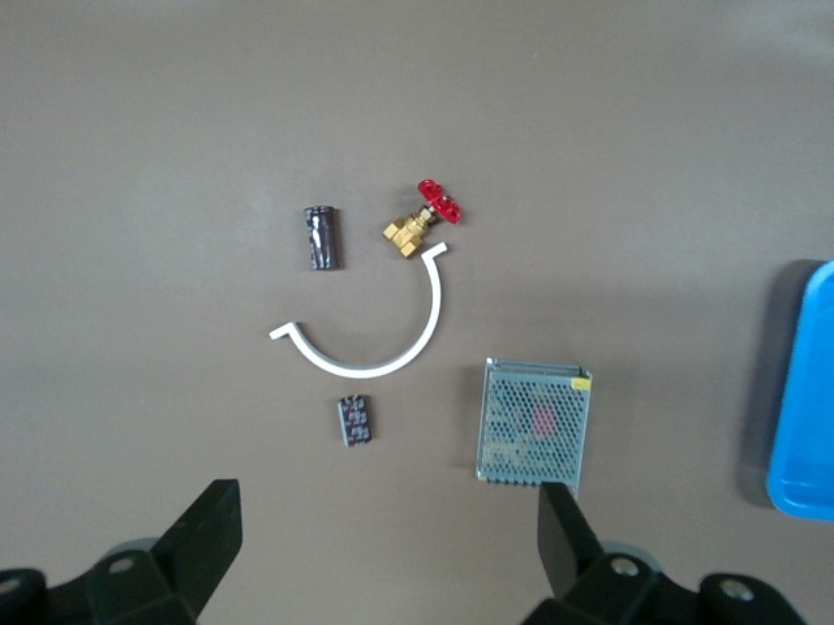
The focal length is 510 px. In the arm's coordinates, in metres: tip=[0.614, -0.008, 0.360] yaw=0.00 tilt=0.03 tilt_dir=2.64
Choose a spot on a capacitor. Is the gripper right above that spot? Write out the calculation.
Capacitor: at (321, 238)
Where the gripper would land: (420, 351)
Gap right in the image: about -0.095 m
Gap up in the image: about 0.117 m
Image right, in the arm's axes = (cos(yaw), sin(yaw)) = (cos(0.00), sin(0.00)) = (1.000, 0.000)
Image up, in the arm's axes = (-sin(yaw), cos(yaw)) = (0.000, 1.000)
Move = gap right * image right + gap up * image up = -0.095 * (1.000, 0.000) + 0.117 * (0.000, 1.000) = (-0.095, 0.117) m
New position = tip + move = (0.614, -0.008) + (-0.095, 0.117) = (0.519, 0.109) m
Distance to move = sqrt((-0.095)^2 + 0.117^2) = 0.151 m
Lined up (within 0.02 m)? 0.151 >= 0.02, so no
